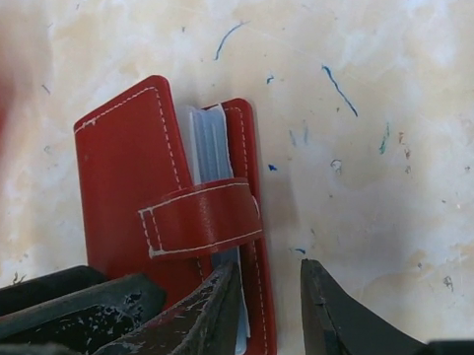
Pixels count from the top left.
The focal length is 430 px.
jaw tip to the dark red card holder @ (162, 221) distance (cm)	4
